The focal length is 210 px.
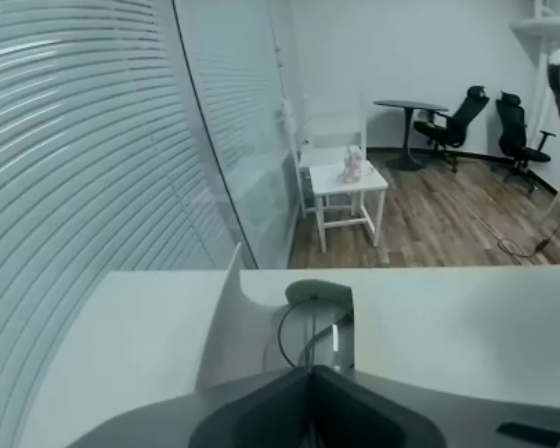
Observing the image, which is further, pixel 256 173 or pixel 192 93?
pixel 256 173

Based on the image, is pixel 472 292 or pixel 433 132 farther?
pixel 433 132

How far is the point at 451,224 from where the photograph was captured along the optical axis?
126.7 centimetres

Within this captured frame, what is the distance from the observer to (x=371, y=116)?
2.464 metres

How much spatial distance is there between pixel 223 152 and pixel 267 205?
41.5 cm

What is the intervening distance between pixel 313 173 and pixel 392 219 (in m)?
0.713

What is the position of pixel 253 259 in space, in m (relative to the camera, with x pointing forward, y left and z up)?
(0.750, 0.097, -0.125)

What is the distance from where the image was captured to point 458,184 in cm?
175.6

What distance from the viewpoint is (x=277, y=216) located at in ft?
3.806

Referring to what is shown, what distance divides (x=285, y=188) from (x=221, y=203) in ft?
2.599

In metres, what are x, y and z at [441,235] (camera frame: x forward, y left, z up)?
(1.193, -1.111, -0.034)

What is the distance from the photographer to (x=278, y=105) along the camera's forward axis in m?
1.278

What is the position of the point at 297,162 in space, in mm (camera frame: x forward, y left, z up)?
(1414, -114, 416)

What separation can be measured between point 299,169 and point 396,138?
6.561 ft

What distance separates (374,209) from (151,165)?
61.05 inches

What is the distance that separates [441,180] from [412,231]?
3.691ft

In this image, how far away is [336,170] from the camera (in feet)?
4.019

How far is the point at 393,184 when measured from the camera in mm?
1894

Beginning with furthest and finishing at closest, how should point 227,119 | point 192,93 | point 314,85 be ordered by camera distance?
point 314,85
point 227,119
point 192,93

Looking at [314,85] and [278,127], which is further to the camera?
[314,85]

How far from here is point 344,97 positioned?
117.5 centimetres

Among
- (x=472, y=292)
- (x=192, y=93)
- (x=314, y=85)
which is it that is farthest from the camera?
(x=314, y=85)

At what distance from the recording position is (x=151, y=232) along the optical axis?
379 millimetres
